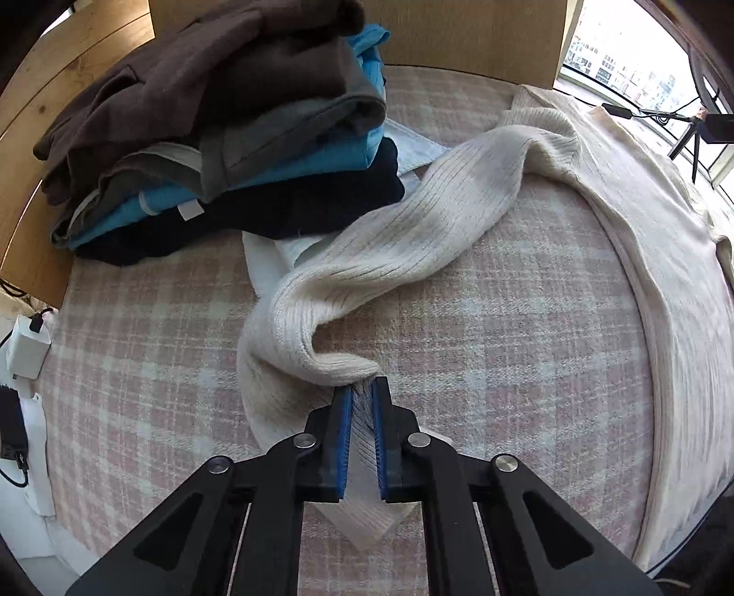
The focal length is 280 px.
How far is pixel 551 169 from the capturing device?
15.5cm

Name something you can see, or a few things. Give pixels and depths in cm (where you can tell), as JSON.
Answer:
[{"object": "white charger", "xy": [25, 346]}, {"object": "pink plaid tablecloth", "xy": [504, 344], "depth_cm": 12.4}, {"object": "cuff", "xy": [367, 517], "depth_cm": 9.9}]

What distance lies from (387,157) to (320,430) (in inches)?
4.95

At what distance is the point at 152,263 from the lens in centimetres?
15.0

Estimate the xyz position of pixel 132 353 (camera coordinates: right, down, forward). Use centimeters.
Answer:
(-14.2, 2.7, 12.9)

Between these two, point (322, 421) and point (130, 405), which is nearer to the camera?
point (322, 421)

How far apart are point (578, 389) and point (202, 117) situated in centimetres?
22.1

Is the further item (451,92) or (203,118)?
(451,92)

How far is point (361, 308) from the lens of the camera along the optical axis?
0.445ft

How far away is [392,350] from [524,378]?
0.218 ft

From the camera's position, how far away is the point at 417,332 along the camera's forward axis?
128 millimetres

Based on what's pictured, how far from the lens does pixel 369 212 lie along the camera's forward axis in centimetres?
13.0

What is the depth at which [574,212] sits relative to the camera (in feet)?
0.485

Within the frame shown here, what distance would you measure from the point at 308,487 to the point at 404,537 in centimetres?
7.3

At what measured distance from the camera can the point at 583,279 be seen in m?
0.132

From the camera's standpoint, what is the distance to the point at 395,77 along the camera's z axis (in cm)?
21.2

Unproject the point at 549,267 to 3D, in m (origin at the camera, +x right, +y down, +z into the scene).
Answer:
(0.106, -0.024, 0.136)

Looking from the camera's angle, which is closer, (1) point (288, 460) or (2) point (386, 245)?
(1) point (288, 460)
